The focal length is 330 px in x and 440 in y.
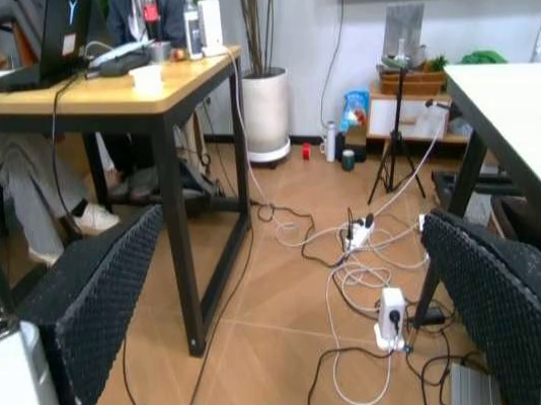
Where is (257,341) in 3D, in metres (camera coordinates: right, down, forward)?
(-0.047, 0.402, 1.246)

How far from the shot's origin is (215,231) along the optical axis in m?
1.830

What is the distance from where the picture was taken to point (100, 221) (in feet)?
4.804

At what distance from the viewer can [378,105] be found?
7.076 feet

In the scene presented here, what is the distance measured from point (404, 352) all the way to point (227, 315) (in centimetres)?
69.2

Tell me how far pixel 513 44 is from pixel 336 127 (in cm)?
118.5

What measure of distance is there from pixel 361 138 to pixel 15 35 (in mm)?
2592

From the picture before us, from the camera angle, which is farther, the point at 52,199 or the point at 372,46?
the point at 372,46

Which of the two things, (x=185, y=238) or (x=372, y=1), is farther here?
(x=372, y=1)

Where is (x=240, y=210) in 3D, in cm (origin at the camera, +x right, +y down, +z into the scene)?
(-15.8, 3.1, 175.3)

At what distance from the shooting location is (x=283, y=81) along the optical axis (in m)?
2.230

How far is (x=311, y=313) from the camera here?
1.335 m

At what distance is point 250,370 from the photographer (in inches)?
45.55

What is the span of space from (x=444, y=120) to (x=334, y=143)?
0.705 meters

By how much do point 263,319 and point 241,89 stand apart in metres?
0.801

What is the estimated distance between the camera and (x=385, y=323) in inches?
45.58

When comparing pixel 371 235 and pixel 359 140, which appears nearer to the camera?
pixel 371 235

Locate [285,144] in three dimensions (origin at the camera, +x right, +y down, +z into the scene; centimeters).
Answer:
(11.0, -31.8, 239.6)

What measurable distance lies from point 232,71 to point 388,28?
0.927m

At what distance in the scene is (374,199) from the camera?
196.1cm

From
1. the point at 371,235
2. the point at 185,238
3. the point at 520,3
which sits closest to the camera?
the point at 185,238

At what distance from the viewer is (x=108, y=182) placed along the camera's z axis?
2097mm

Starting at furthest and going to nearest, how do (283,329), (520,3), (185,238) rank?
(520,3), (283,329), (185,238)
